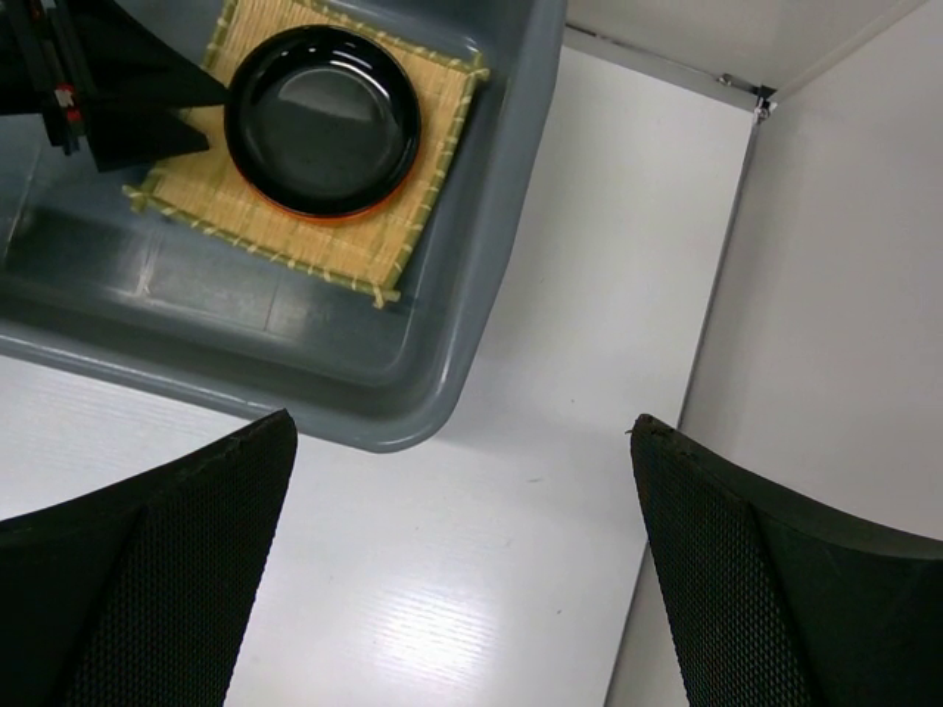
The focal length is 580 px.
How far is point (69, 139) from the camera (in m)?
0.358
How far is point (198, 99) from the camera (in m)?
0.363
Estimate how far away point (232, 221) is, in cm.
45.9
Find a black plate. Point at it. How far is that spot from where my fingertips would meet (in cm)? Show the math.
Where the fingertips would meet: at (461, 423), depth ~ 14.9 cm
Black plate: at (321, 109), depth ~ 46.4 cm
Forward = object depth - fingertip depth = 46.4 - 14.9 = 31.5 cm
Right of the fingertips ~ -12.5 cm
Down from the fingertips ~ -21.3 cm
Distance = sqrt(forward**2 + right**2 + down**2) = sqrt(31.5**2 + (-12.5)**2 + (-21.3)**2) = 40.0 cm
